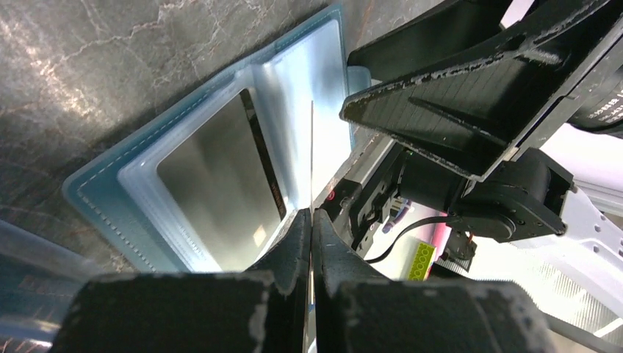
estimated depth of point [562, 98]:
14 cm
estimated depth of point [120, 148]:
11 cm
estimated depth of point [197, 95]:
13 cm
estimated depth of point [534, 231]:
27 cm
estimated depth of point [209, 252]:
15 cm
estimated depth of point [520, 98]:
14 cm
